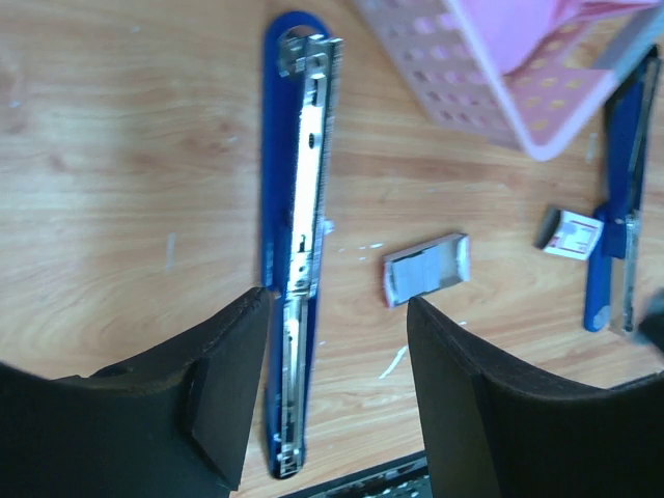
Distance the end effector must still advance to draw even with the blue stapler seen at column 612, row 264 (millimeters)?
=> 171 millimeters.
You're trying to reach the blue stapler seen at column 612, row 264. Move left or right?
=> Easy: right.
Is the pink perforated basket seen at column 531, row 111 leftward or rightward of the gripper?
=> Going by the photo, right.
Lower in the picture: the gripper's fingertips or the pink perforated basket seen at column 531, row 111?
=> The gripper's fingertips are lower in the picture.
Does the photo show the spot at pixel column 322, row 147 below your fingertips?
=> No.
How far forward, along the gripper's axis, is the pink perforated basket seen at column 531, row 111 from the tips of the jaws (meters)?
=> 0.121 meters.
